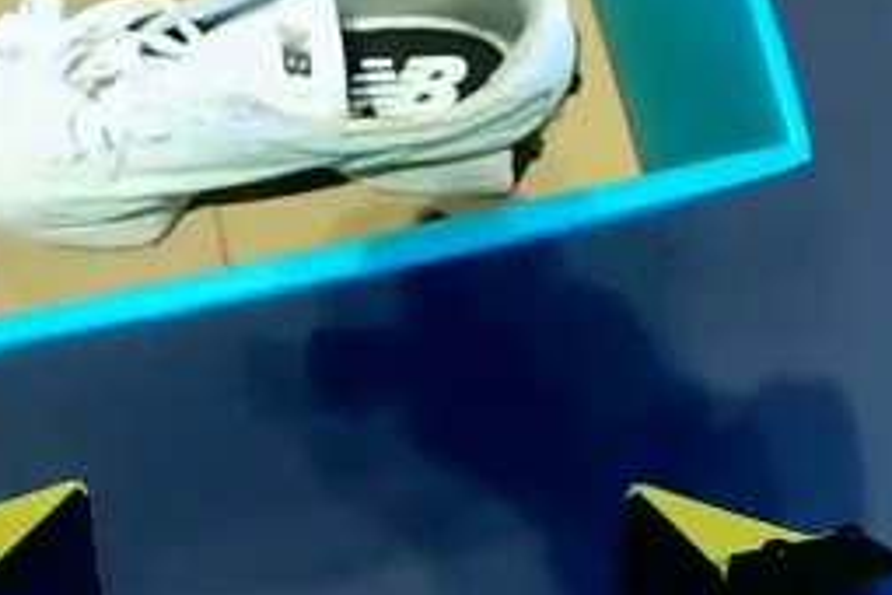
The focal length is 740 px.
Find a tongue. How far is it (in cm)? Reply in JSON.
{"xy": [278, 50], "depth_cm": 25.5}
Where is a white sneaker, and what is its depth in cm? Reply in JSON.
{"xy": [96, 120], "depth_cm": 25.6}
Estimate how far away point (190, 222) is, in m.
0.350
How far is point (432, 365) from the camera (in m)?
0.347
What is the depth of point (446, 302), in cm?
35.0
